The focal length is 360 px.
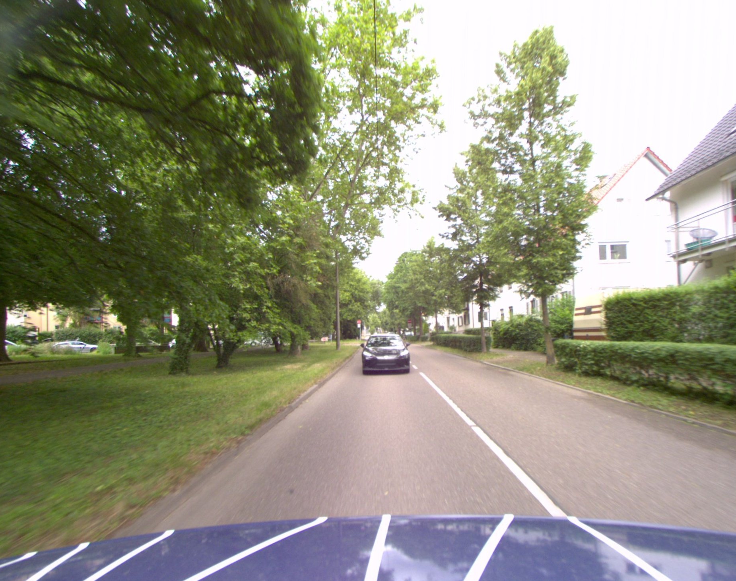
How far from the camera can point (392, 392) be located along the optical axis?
9.71 m

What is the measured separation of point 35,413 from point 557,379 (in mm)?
13025

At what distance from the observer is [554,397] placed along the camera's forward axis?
8.13m

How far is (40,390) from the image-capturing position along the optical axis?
11349 mm

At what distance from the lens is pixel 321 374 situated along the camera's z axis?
43.3 ft

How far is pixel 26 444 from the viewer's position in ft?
19.3

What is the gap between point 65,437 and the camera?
20.1 ft

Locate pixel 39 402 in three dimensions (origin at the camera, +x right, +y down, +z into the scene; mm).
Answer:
(-8633, 2989, 9733)

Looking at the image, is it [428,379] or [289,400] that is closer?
[289,400]

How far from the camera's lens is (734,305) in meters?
8.56

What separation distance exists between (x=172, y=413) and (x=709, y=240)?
1666cm

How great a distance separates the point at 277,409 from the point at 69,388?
8879mm

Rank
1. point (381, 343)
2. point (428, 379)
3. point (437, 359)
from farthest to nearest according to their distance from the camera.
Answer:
point (437, 359) → point (381, 343) → point (428, 379)

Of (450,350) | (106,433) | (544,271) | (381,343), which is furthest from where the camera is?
(450,350)

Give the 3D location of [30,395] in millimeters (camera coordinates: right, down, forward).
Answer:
(-9725, 3070, 10709)

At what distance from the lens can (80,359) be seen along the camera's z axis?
907 inches

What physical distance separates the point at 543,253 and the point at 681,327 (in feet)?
14.9

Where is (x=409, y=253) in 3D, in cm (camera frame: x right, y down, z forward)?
(555, -463, 4802)

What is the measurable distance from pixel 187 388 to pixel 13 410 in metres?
3.74

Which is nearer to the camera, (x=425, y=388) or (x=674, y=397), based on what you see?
(x=674, y=397)

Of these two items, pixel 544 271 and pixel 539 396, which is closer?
pixel 539 396

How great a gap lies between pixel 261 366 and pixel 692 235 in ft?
60.8

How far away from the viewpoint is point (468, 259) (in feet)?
62.3
